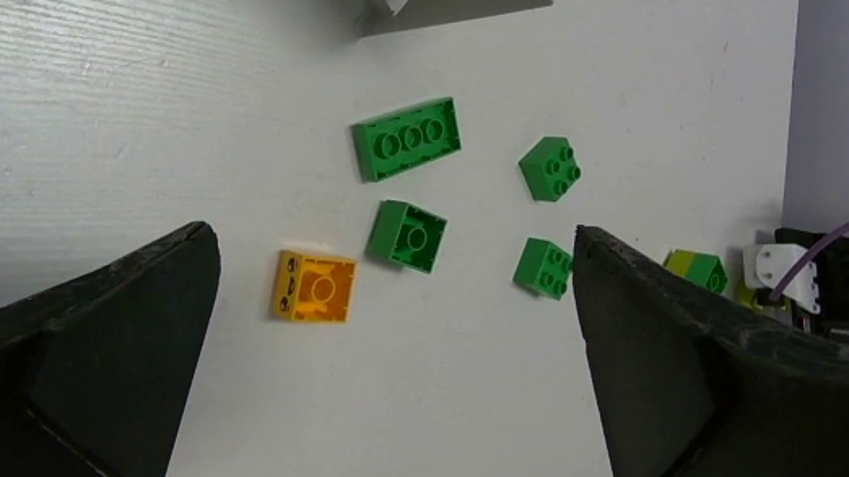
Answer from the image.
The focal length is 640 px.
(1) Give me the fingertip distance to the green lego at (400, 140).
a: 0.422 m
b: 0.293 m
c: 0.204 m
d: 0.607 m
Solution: c: 0.204 m
